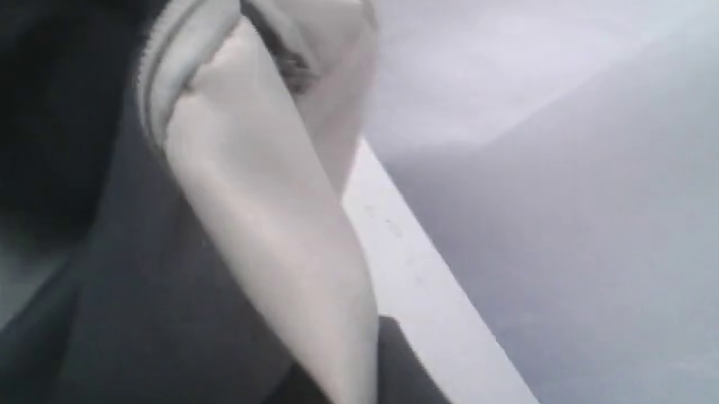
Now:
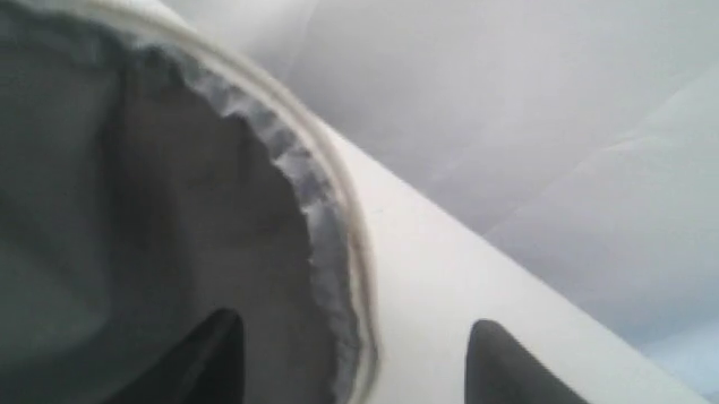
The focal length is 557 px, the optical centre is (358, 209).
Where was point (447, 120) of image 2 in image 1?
[536, 287]
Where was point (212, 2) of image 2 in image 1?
[376, 119]
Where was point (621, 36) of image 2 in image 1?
[717, 288]
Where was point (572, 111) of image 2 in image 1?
[650, 326]
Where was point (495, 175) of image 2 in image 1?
[557, 347]
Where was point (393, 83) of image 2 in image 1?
[502, 240]
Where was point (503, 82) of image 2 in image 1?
[600, 279]
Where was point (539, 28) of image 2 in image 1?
[651, 254]
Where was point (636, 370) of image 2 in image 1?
out of view
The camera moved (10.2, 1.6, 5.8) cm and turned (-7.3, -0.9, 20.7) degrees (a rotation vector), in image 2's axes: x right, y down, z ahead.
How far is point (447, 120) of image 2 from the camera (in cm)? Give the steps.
Same point in image 1: (536, 287)
Lens distortion: small
Without the rotation = (536, 287) rotated by (7.3, 0.9, -20.7) degrees = (549, 148)
Shift in x = 549 - 447 = 102 px
Pixels from centre = 549 - 358 = 191 px
Depth = (focal length * move right - pixels from centre * move ahead) / shift = (557 * 10.2 - 191 * 5.8) / 102 = (5681.4 - 1107.8) / 102 = 4573.6 / 102 = 44.8 cm
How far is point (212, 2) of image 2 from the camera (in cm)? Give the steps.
Same point in image 1: (376, 119)
Lens distortion: small
Without the rotation = (376, 119) rotated by (7.3, 0.9, -20.7) degrees = (338, 44)
Shift in x = 338 - 212 = 126 px
Pixels from centre = 338 - 358 = -20 px
Depth = (focal length * move right - pixels from centre * move ahead) / shift = (557 * 10.2 - (-20) * 5.8) / 126 = (5681.4 - (-116)) / 126 = 5797.4 / 126 = 46.0 cm
